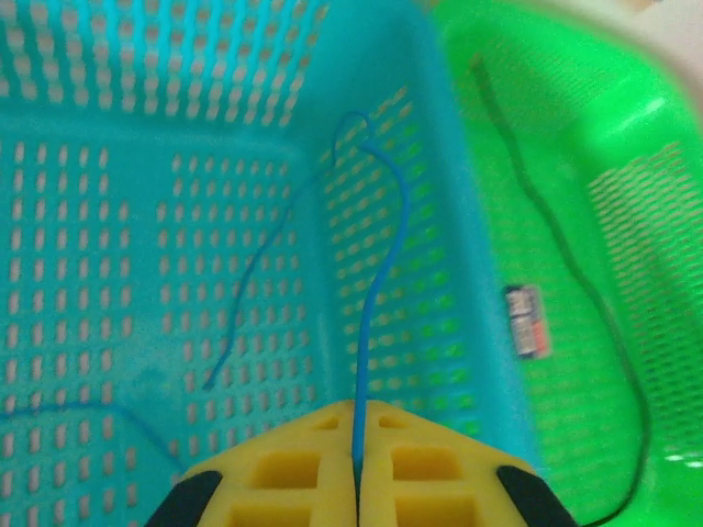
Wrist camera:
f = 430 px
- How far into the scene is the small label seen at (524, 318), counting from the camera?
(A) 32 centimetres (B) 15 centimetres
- (A)
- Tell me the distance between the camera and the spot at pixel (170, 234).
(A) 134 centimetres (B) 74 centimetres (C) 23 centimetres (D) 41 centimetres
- (C)
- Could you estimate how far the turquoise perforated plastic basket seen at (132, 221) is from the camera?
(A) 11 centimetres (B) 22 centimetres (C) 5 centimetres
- (B)
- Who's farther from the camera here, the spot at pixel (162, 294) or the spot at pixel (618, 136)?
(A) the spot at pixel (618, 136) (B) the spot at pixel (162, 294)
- (A)
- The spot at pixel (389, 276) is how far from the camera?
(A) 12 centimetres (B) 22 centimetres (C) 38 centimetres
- (B)
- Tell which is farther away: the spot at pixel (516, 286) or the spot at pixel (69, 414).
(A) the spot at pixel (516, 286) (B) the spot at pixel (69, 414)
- (A)
